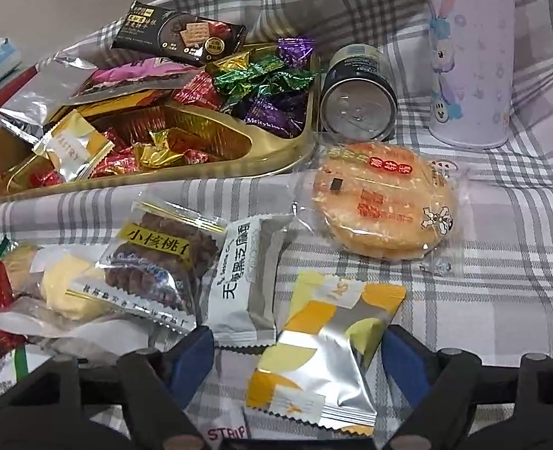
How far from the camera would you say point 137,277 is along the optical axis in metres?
0.173

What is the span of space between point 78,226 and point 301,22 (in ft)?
0.864

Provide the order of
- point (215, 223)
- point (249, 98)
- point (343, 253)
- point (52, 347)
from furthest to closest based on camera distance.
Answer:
point (249, 98), point (215, 223), point (343, 253), point (52, 347)

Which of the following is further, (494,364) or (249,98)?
(249,98)

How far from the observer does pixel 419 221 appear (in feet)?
0.593

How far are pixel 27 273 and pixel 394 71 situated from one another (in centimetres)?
32.3

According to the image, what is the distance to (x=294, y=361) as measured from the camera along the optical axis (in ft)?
0.477

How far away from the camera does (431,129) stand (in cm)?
27.1

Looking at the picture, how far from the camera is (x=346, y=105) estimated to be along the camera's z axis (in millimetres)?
262

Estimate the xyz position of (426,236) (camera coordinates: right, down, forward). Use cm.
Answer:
(7.1, 0.5, 17.6)

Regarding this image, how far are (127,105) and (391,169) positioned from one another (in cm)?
20.5

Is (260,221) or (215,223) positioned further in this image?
(215,223)

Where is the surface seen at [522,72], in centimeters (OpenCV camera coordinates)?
(19.6, -12.7, 25.0)

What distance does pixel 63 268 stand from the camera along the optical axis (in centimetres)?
18.9

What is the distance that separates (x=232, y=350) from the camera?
167 mm

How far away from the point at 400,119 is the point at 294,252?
0.158 m

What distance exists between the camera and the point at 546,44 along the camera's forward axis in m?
0.236

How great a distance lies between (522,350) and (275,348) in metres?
0.105

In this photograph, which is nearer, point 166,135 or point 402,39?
point 166,135

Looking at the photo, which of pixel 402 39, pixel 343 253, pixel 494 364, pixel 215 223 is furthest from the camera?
pixel 402 39

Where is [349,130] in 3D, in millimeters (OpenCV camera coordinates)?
(52, -68, 269)

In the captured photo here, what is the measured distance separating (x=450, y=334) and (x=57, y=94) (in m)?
0.375

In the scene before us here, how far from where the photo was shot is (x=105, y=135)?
11.20 inches
